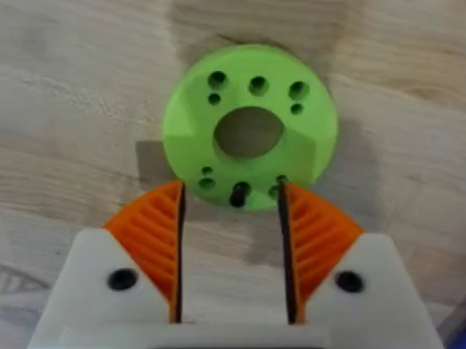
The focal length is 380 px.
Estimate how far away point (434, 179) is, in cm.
23.0
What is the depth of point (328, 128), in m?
0.189
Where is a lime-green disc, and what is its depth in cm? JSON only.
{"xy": [191, 130], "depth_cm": 18.9}
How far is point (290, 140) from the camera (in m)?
0.192
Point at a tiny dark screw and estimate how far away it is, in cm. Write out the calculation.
Pixel: (238, 194)
Opposite edges: (234, 207), (244, 182)
Apparent size = sqrt((244 - 234)^2 + (207 - 182)^2) = 27 px
Real size ≈ 1.4 cm
Depth = focal length * real size / apparent size = 380 * 1.4 / 27 = 19.7 cm
